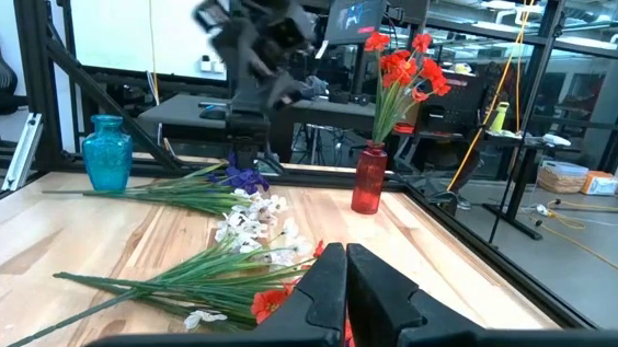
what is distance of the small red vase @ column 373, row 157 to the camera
Its depth is about 62.9 centimetres.
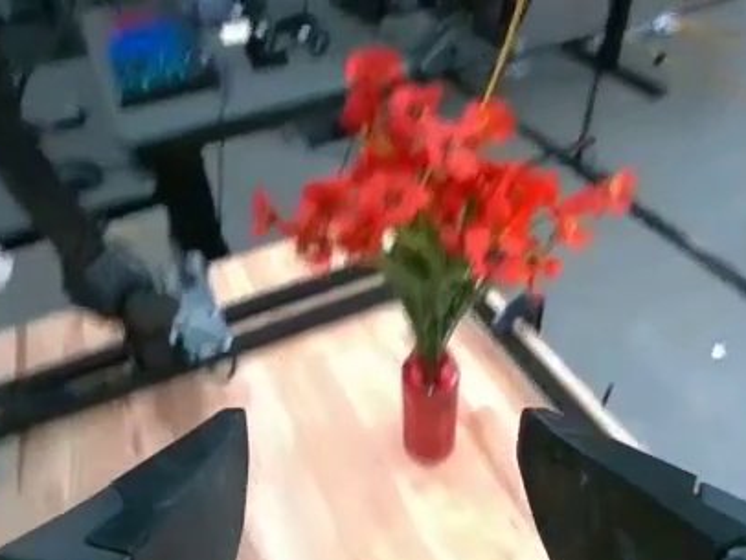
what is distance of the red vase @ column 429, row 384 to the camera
Its depth is about 51.9 centimetres.
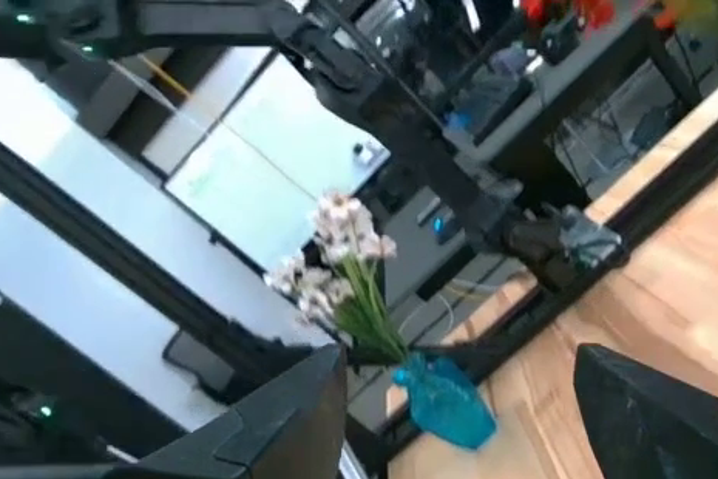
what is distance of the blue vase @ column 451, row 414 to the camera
Its depth is about 57.7 centimetres.
